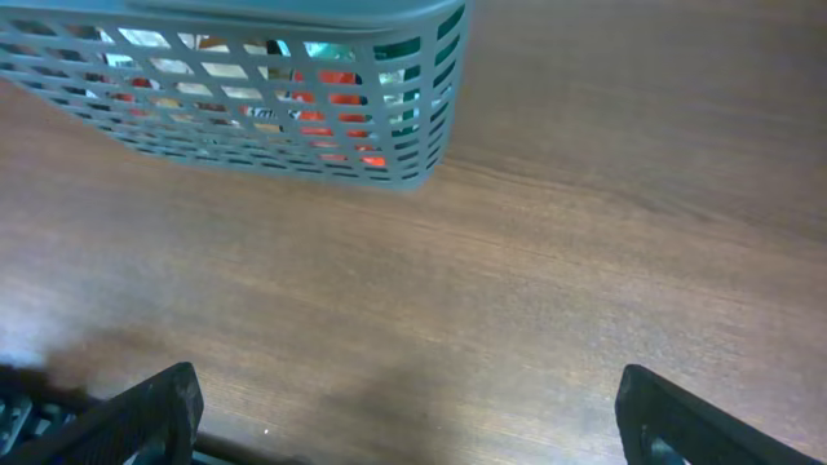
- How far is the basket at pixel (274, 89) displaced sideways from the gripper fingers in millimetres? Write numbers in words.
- Eighty-seven millimetres to the left
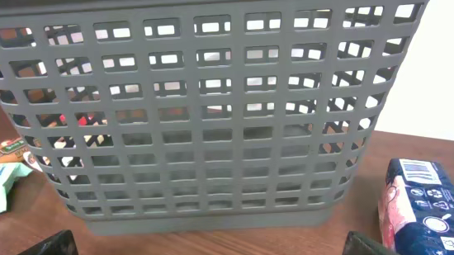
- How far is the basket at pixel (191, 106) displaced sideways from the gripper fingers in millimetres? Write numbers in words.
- Fifteen millimetres to the left
